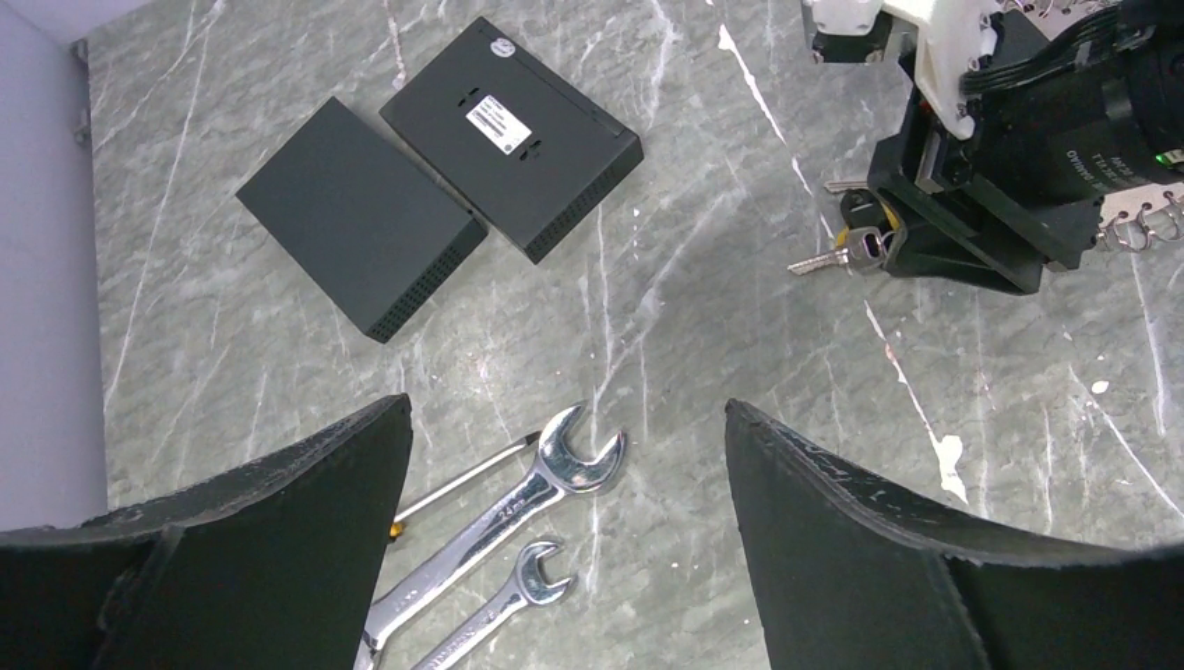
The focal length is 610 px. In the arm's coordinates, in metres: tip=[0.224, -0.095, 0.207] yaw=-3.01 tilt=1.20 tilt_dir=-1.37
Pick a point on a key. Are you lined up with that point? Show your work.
Key: at (860, 254)
Where the gripper would land if lowered vertically: (645, 476)
Offset right in the picture ≈ 0.125 m
Offset up in the picture ≈ 0.121 m
Picture right, in the arm's axes = (cos(yaw), sin(yaw)) = (cos(-3.01), sin(-3.01)) = (-0.991, -0.131)
Picture up, in the arm's axes = (-sin(yaw), cos(yaw)) = (0.131, -0.991)
Move = offset right · picture right + offset up · picture up = 0.125 · (-0.991, -0.131) + 0.121 · (0.131, -0.991) = (-0.108, -0.136) m
New position = tip + move = (0.224, -0.095) + (-0.108, -0.136) = (0.116, -0.231) m
Distance to move = √((-0.108)² + (-0.136)²) = 0.174 m
Lined up (within 0.02 m)? 0.174 ≥ 0.02, so no
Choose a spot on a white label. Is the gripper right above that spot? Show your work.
White label: at (490, 117)
Where the gripper would land if lowered vertically: (645, 476)
Offset right in the picture ≈ -0.095 m
Offset up in the picture ≈ 0.227 m
Picture right, in the arm's axes = (cos(yaw), sin(yaw)) = (cos(-3.01), sin(-3.01)) = (-0.991, -0.131)
Picture up, in the arm's axes = (-sin(yaw), cos(yaw)) = (0.131, -0.991)
Move = offset right · picture right + offset up · picture up = -0.095 · (-0.991, -0.131) + 0.227 · (0.131, -0.991) = (0.124, -0.213) m
New position = tip + move = (0.224, -0.095) + (0.124, -0.213) = (0.348, -0.308) m
Distance to move = √(0.124² + (-0.213)²) = 0.246 m
Lined up (within 0.02 m)? 0.246 ≥ 0.02, so no
